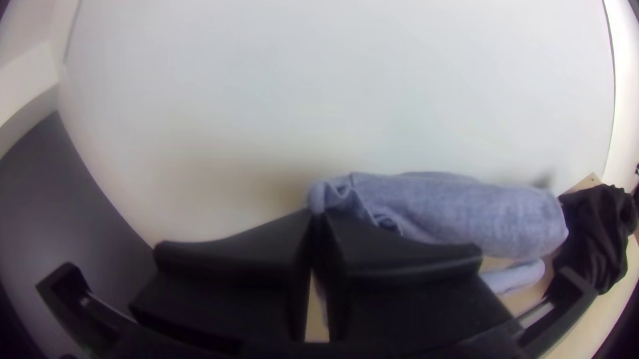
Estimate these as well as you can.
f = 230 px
Compared with the spot at pixel (212, 219), is the spot at pixel (267, 45) closer to the camera? Answer yes or no.
Yes.

What's the distance to the spot at pixel (332, 20) from the camera position (inches)?
13.1

What's the depth of the spot at pixel (454, 32) in this frame (inches)?
11.8

The spot at pixel (407, 30) is how far from the camera (inches)?
12.5

how far away is the spot at pixel (345, 53) from the camera in this shot
Answer in inches.
14.2

Estimate depth: the spot at pixel (476, 67). Answer in inches.
12.6

